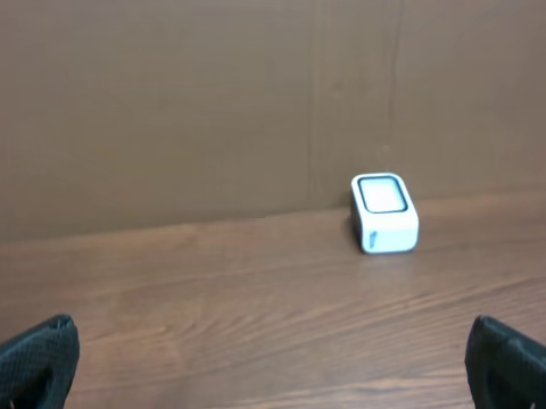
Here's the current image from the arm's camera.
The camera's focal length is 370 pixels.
<question>How far off is the scanner at pixel (385, 213) from whoever took this picture? Report lengths in cm. Just the number.</question>
<answer>59.6</answer>
<question>How far off is the brown cardboard wall at pixel (187, 103) from whoever took this picture? Report lengths in cm. Just the number.</question>
<answer>62.4</answer>
<question>How far off is the spot at (333, 234) from whoever took this picture? Report lengths in cm. Just the number.</question>
<answer>66.2</answer>
<question>How far off is the spot at (395, 74) from whoever took this picture? Report lengths in cm. Just the number.</question>
<answer>64.1</answer>
<question>How far off is the spot at (65, 326) from whoever took this picture? Report lengths in cm. Just the number.</question>
<answer>8.8</answer>
<question>How far off is the spot at (494, 311) from whoever took this picture? Report lengths in cm. Just the number.</question>
<answer>49.0</answer>
<question>Quick one: depth of the spot at (488, 109)? Report lengths in cm. Just the number.</question>
<answer>69.1</answer>
